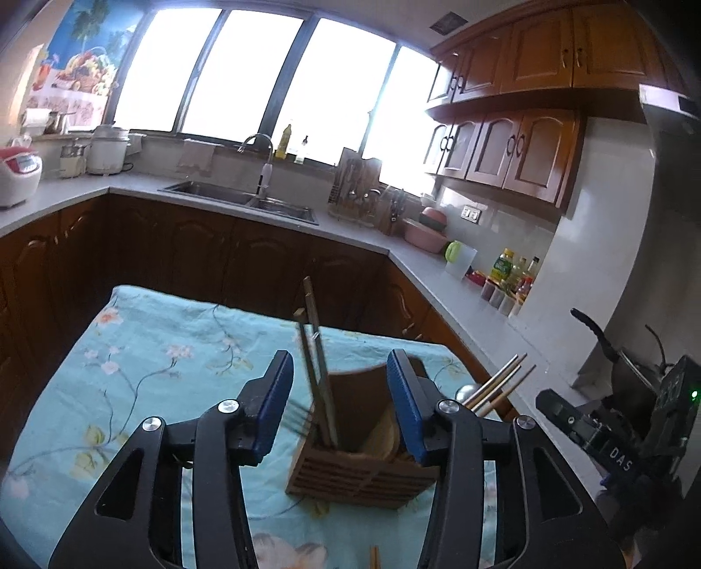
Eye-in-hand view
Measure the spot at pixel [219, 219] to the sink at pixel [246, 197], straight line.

Approximately 40.6 cm

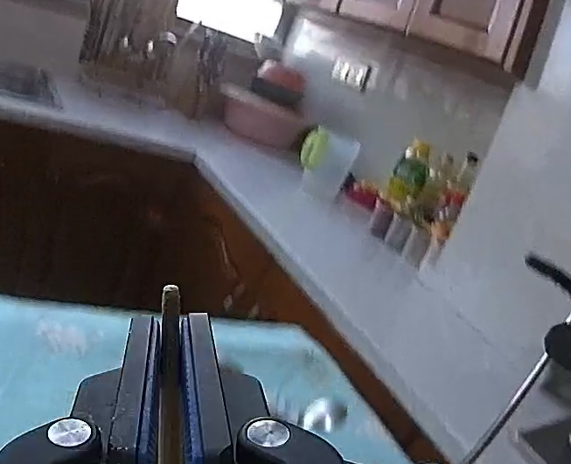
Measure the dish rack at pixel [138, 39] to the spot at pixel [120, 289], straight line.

Approximately 74.0 cm

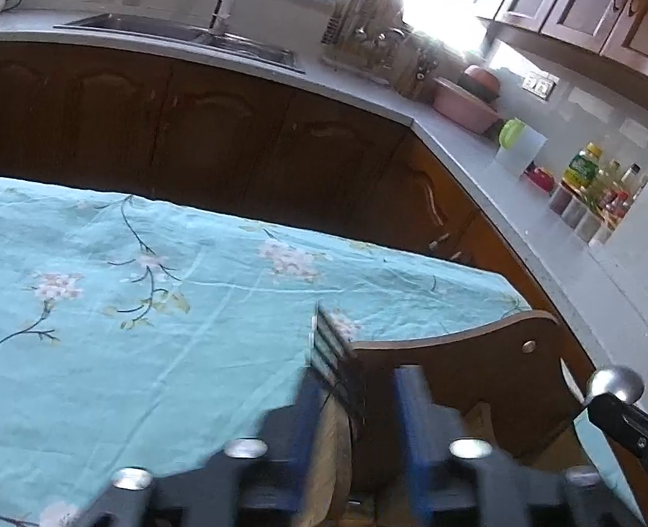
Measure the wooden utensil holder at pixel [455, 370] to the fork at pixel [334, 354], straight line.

Approximately 5.4 cm

